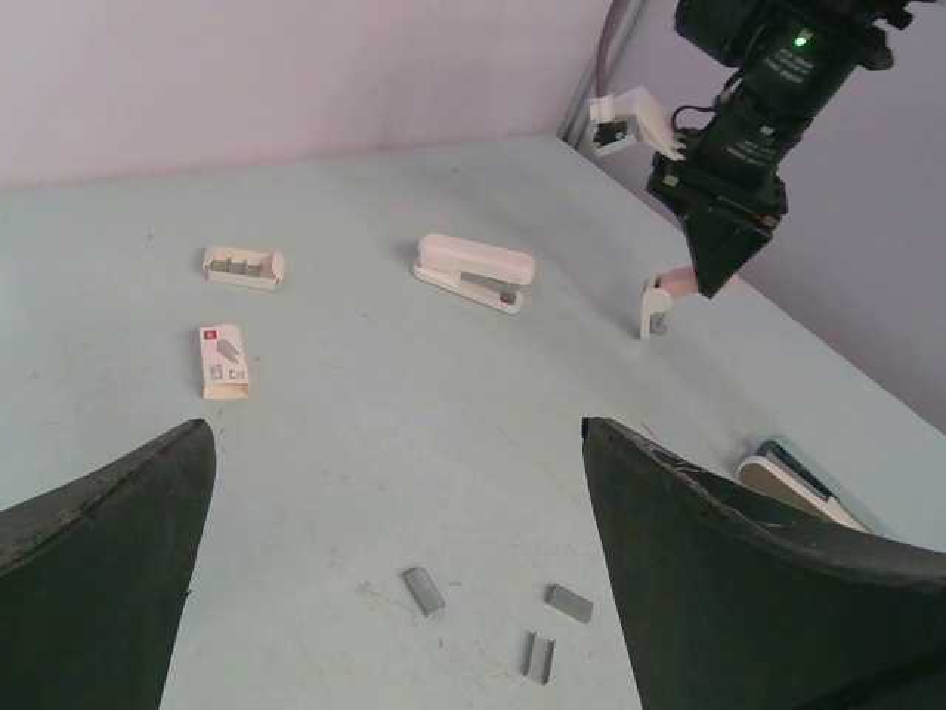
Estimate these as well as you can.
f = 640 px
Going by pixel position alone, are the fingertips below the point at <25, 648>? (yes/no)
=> No.
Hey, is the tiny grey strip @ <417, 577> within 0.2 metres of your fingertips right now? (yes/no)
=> No.
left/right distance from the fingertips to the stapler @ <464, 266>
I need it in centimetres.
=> Right: 5.5 centimetres.
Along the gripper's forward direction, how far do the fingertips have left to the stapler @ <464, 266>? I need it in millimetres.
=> Approx. 338 millimetres.
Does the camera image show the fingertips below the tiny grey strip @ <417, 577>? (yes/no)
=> No.
